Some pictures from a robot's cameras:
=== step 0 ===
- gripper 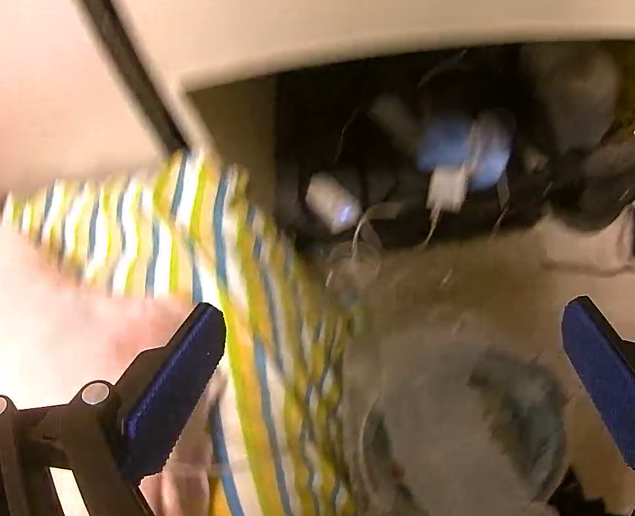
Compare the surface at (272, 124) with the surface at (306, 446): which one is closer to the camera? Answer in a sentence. Between the surface at (272, 124) and the surface at (306, 446), the lens is nearest to the surface at (306, 446).
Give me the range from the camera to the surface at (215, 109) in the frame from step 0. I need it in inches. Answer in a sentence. As far as I can tell, the surface at (215, 109) in the frame from step 0 is 18.4 inches from the camera.
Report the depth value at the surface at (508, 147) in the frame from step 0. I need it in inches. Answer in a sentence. From where the picture was taken, the surface at (508, 147) in the frame from step 0 is about 26.9 inches away.
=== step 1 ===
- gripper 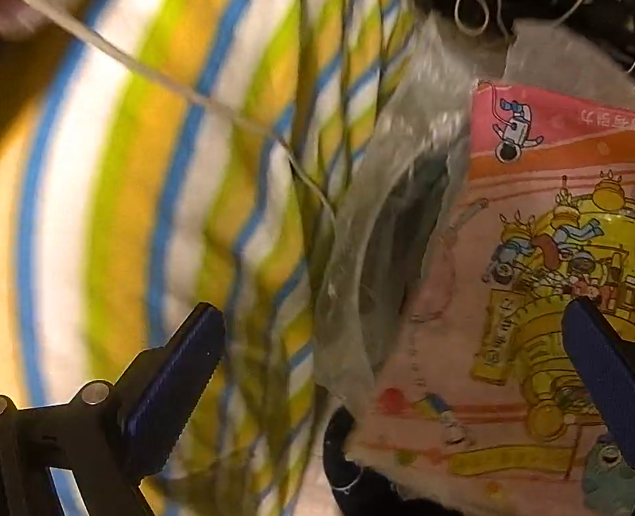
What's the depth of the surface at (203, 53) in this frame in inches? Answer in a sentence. As far as I can tell, the surface at (203, 53) is 5.7 inches from the camera.
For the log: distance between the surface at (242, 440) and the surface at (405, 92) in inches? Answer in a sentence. As the crow flies, the surface at (242, 440) to the surface at (405, 92) is 9.7 inches.
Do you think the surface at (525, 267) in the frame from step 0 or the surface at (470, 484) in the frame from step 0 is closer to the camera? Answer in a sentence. Out of the surface at (525, 267) in the frame from step 0 and the surface at (470, 484) in the frame from step 0, closest to the camera is the surface at (470, 484) in the frame from step 0.
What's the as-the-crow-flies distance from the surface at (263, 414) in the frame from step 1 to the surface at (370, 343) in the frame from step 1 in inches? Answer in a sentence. The straight-line distance between the surface at (263, 414) in the frame from step 1 and the surface at (370, 343) in the frame from step 1 is 4.3 inches.
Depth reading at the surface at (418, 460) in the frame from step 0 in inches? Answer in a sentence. Seen from the camera, the surface at (418, 460) in the frame from step 0 lies at a depth of 17.0 inches.
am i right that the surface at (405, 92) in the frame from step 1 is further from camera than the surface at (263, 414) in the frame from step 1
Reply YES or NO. NO
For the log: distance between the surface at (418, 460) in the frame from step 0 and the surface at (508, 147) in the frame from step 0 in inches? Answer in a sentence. The distance from the surface at (418, 460) in the frame from step 0 to the surface at (508, 147) in the frame from step 0 is 22.0 inches.
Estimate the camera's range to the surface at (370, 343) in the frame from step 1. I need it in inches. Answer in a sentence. In camera coordinates, the surface at (370, 343) in the frame from step 1 has a depth of 8.9 inches.
